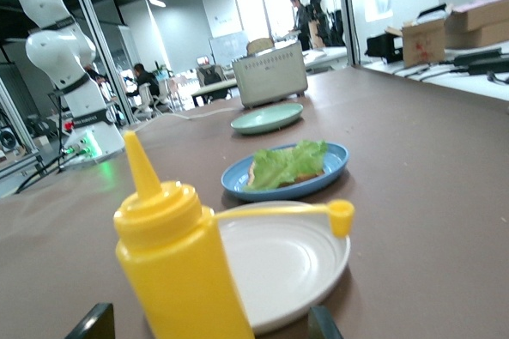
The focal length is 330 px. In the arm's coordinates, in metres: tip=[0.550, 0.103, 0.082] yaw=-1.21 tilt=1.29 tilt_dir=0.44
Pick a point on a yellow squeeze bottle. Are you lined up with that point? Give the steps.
Yellow squeeze bottle: at (170, 252)
Where the gripper would land if lowered vertically: (214, 312)
Gap right in the picture ≈ -0.002 m
Gap up in the picture ≈ -0.017 m, after correcting for the viewing angle (in raw pixels, the point is above the landing spot)
Picture right, in the arm's axes = (cos(yaw), sin(yaw)) = (cos(-1.21), sin(-1.21)) = (0.353, -0.936)
Picture up, in the arm's axes = (-sin(yaw), cos(yaw)) = (0.936, 0.353)
Move = gap right * picture right + gap up * picture up = -0.002 * (0.353, -0.936) + (-0.017) * (0.936, 0.353) = (-0.017, -0.004) m
New position = tip + move = (0.550, 0.103) + (-0.017, -0.004) = (0.533, 0.099) m
Distance to move = sqrt((-0.017)^2 + (-0.004)^2) = 0.017 m
Lined up (within 0.02 m)? 0.017 < 0.02, so yes
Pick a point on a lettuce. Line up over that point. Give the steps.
Lettuce: at (277, 166)
Where the gripper would land if lowered vertically: (214, 312)
Gap right in the picture ≈ 0.060 m
Gap up in the picture ≈ 0.325 m
Picture right, in the arm's axes = (cos(yaw), sin(yaw)) = (cos(-1.21), sin(-1.21)) = (0.353, -0.936)
Picture up, in the arm's axes = (-sin(yaw), cos(yaw)) = (0.936, 0.353)
Move = gap right * picture right + gap up * picture up = 0.060 * (0.353, -0.936) + 0.325 * (0.936, 0.353) = (0.325, 0.059) m
New position = tip + move = (0.550, 0.103) + (0.325, 0.059) = (0.875, 0.162) m
Distance to move = sqrt(0.325^2 + 0.059^2) = 0.330 m
Lined up before moving (within 0.02 m)? 0.330 >= 0.02, so no
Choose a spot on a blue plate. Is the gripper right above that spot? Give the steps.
Blue plate: at (235, 177)
Where the gripper would land if lowered vertically: (214, 312)
Gap right in the picture ≈ -0.007 m, after correcting for the viewing angle (in raw pixels, the point is right of the landing spot)
Gap up in the picture ≈ 0.381 m
Picture right, in the arm's axes = (cos(yaw), sin(yaw)) = (cos(-1.21), sin(-1.21)) = (0.353, -0.936)
Picture up, in the arm's axes = (-sin(yaw), cos(yaw)) = (0.936, 0.353)
Move = gap right * picture right + gap up * picture up = -0.007 * (0.353, -0.936) + 0.381 * (0.936, 0.353) = (0.354, 0.141) m
New position = tip + move = (0.550, 0.103) + (0.354, 0.141) = (0.904, 0.244) m
Distance to move = sqrt(0.354^2 + 0.141^2) = 0.381 m
Lined up (within 0.02 m)? 0.381 >= 0.02, so no
